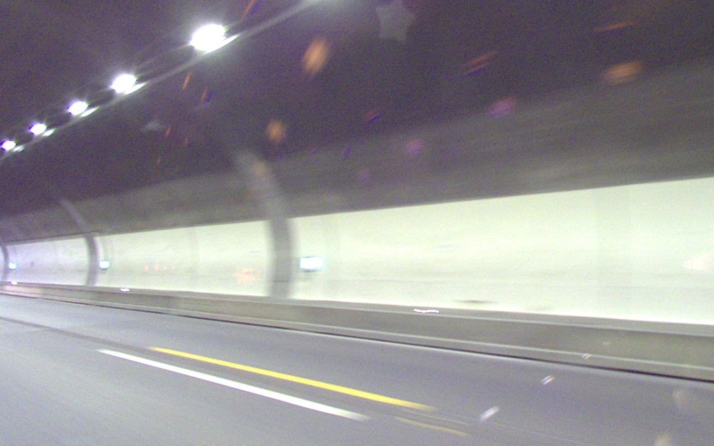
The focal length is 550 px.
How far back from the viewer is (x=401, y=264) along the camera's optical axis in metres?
16.8

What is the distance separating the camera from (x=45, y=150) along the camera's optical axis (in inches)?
1066

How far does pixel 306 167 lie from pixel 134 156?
31.9ft

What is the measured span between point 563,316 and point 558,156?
146 inches

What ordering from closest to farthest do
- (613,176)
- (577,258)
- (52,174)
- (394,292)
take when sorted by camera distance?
(613,176) → (577,258) → (394,292) → (52,174)

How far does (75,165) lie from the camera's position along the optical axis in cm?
2794

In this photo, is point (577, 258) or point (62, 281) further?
point (62, 281)

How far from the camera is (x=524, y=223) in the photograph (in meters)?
13.5

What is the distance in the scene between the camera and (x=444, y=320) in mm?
15159

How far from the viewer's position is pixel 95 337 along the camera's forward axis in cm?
1478

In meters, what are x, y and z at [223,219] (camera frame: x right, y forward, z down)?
(-5.46, 23.43, -0.10)

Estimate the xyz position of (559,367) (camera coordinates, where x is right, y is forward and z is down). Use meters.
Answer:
(2.76, 7.11, 1.90)

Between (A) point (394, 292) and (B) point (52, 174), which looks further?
(B) point (52, 174)

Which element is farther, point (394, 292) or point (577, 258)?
point (394, 292)

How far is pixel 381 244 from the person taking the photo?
17346mm

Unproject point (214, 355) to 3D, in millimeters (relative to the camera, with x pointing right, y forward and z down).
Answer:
(-2765, 10978, 2550)

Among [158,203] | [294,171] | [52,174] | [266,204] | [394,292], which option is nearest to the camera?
[394,292]

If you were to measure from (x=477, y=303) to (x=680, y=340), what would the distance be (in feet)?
17.0

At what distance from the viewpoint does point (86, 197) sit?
30.8 meters

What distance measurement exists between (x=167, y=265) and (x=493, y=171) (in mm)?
19776

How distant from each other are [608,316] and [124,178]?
73.0 ft

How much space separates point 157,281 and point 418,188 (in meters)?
18.2

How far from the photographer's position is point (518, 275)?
45.1 feet
